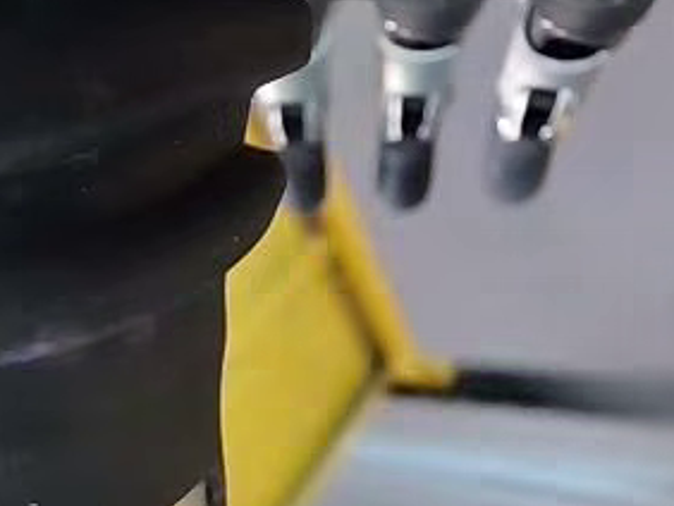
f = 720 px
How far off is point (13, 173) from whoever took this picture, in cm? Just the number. 5.6
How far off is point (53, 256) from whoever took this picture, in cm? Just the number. 5.9
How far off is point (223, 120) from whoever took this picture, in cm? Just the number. 7.1
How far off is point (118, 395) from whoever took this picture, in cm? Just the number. 7.1
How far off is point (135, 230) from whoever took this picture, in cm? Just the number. 6.4
